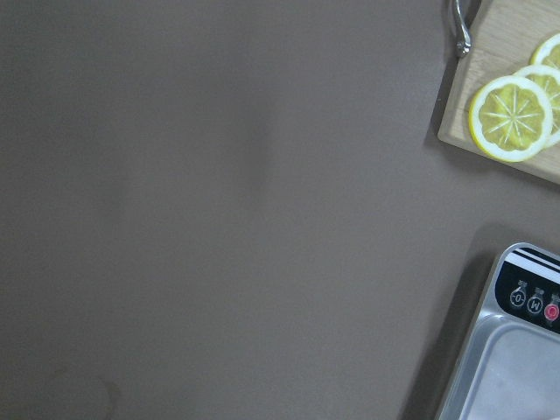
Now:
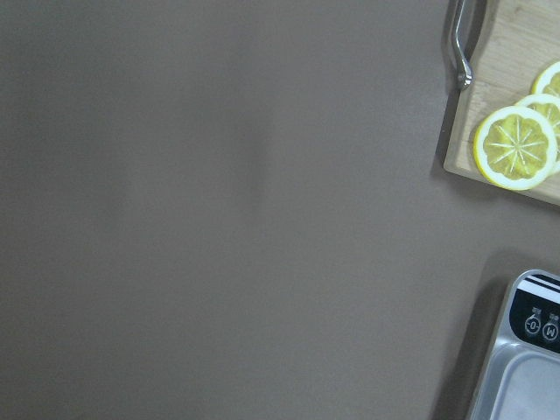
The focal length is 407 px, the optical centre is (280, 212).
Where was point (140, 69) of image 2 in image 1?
[130, 19]
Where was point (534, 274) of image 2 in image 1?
[522, 247]
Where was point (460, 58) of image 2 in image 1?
[460, 24]
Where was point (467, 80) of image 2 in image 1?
[466, 48]
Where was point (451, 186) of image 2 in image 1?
[444, 157]
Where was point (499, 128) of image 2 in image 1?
[495, 97]
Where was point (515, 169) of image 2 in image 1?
[510, 140]
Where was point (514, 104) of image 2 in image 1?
[512, 74]
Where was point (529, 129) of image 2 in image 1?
[526, 100]
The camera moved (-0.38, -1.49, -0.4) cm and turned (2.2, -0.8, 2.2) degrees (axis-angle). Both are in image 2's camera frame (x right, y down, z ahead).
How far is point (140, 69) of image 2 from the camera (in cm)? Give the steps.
Same point in image 1: (130, 19)
Lens distortion: small
With the camera's turn undone = (130, 19) rotated by (-2.2, 0.8, -2.2) degrees = (132, 44)
Shift in y = 44 - 69 = -25 px
Pixels from centre = 44 - 212 = -168 px
Depth = (focal length * move down - pixels from centre * move ahead) / shift = (407 * (-1.49) - (-168) * (-0.4)) / (-25) = (-606.43 - 67.2) / (-25) = -673.63 / (-25) = 26.9 cm
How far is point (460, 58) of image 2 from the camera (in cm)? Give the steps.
Same point in image 1: (460, 24)
Lens distortion: small
With the camera's turn undone = (460, 24) rotated by (-2.2, 0.8, -2.2) degrees = (457, 35)
Shift in y = 35 - 58 = -23 px
Pixels from centre = 35 - 212 = -177 px
Depth = (focal length * move down - pixels from centre * move ahead) / shift = (407 * (-1.49) - (-177) * (-0.4)) / (-23) = (-606.43 - 70.8) / (-23) = -677.23 / (-23) = 29.4 cm
